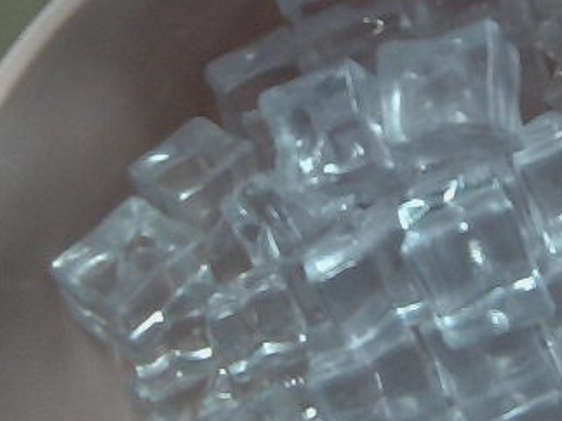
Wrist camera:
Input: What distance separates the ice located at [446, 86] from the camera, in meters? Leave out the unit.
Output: 0.154
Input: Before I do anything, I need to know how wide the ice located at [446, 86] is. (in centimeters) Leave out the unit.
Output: 2.7
